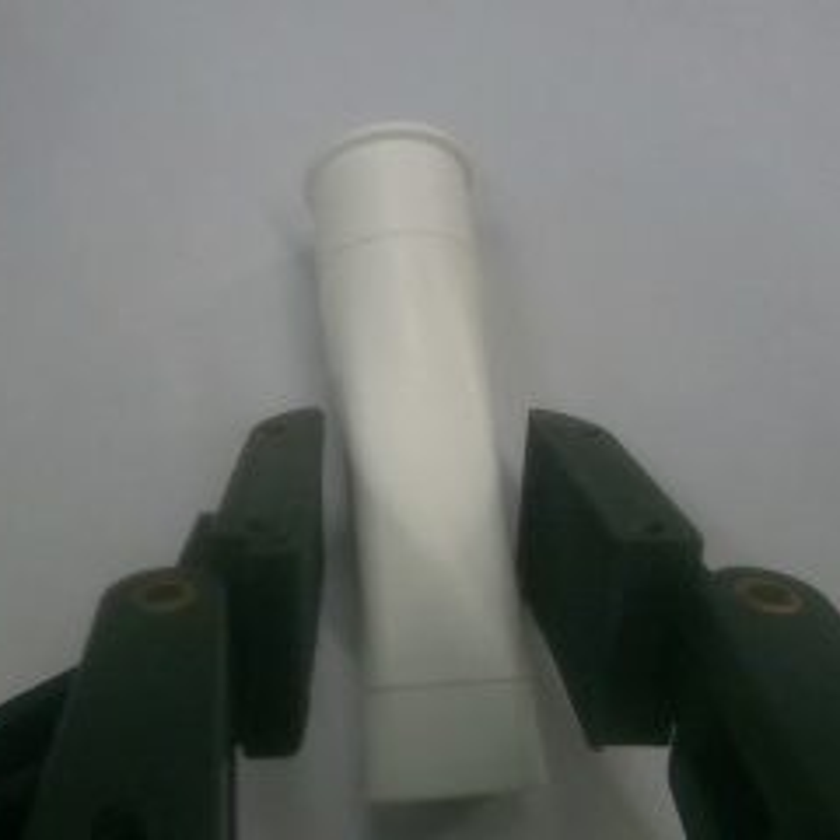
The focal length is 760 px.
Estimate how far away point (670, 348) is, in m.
0.12
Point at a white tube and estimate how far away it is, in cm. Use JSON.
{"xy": [453, 712], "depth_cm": 8.4}
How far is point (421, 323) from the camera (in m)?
0.10
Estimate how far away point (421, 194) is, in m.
0.11
